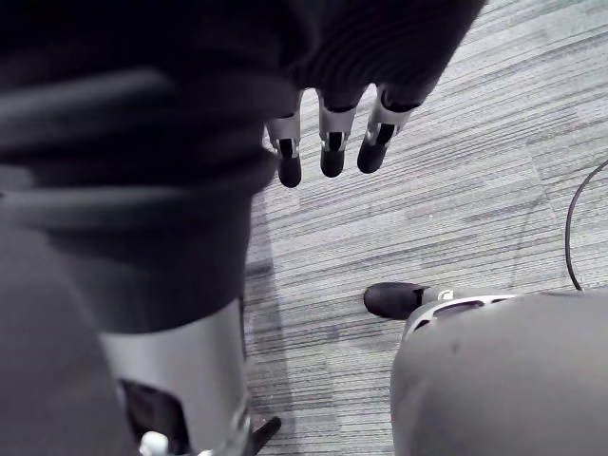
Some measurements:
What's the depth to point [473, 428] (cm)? 9.1
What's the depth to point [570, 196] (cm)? 50.9
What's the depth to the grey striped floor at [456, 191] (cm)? 58.7
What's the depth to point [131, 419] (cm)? 6.8
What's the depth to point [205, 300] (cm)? 6.1
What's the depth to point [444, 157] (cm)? 61.1
